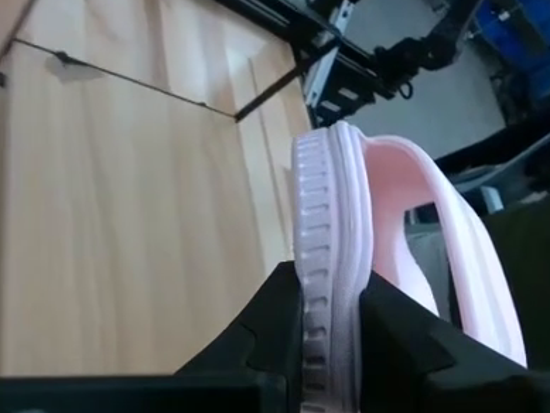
Of the spot at <77, 248> and the spot at <331, 309>, which lies nearer to the camera?
1. the spot at <77, 248>
2. the spot at <331, 309>
2
What's the camera depth reading for the spot at <525, 122>?
1. 156.9 cm
2. 108.7 cm
1
Let me know the depth of the spot at <364, 214>.
1. 20.2 cm
2. 9.9 cm
2
Compute the depth of the spot at <355, 314> in camera coordinates.
1. 16.7 cm
2. 4.7 cm
3. 8.9 cm
4. 31.3 cm
3
how far between the spot at <331, 309> and the spot at <349, 210>
2.2 cm
Estimate depth: the spot at <304, 215>.
1. 20.2 cm
2. 10.1 cm
2
How far away from the viewer does the spot at <349, 210> sit?
1. 21.5 cm
2. 46.7 cm
3. 9.9 cm
3
